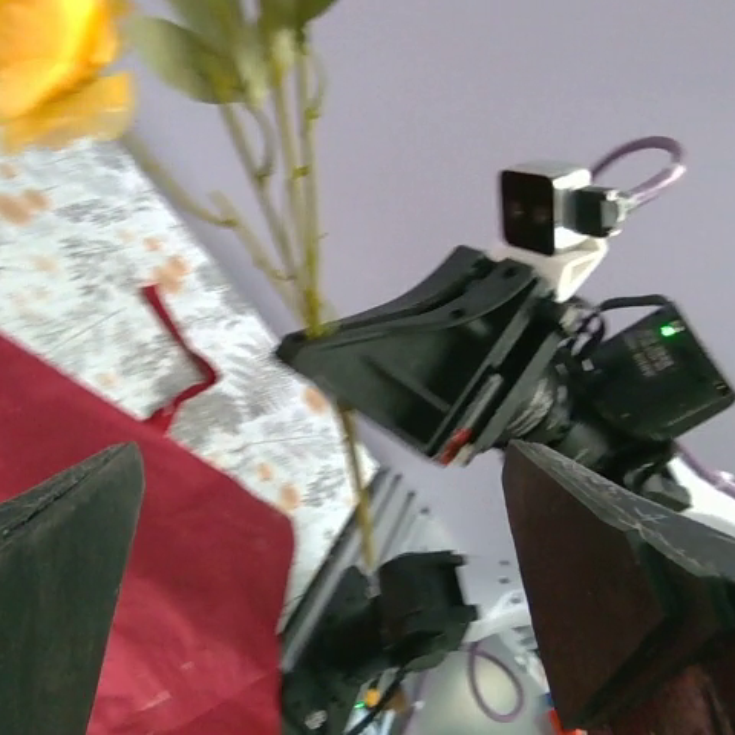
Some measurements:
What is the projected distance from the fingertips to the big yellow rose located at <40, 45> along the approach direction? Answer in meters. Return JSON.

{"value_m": 0.132}

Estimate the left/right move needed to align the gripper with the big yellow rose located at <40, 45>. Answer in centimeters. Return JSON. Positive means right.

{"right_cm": -9.1}

